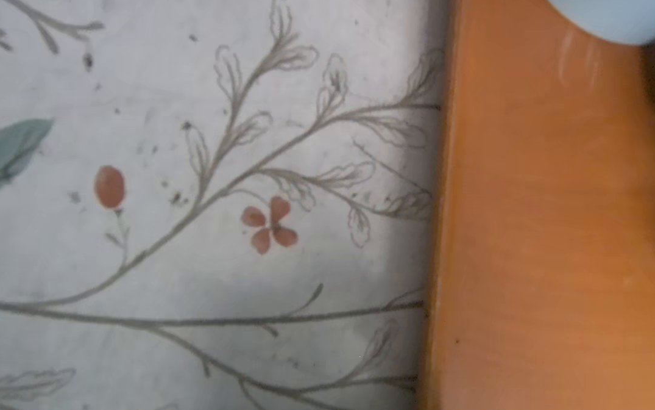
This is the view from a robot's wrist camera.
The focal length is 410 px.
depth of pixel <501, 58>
around 10.0 centimetres
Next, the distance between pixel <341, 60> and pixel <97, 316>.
around 7.5 centimetres
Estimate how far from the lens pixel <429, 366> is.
around 9.6 centimetres
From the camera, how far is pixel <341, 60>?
around 9.9 centimetres
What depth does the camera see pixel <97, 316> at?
around 9.4 centimetres
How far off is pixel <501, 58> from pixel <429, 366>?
around 7.5 centimetres
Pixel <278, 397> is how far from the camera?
around 9.8 centimetres
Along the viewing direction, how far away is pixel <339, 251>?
around 9.9 centimetres
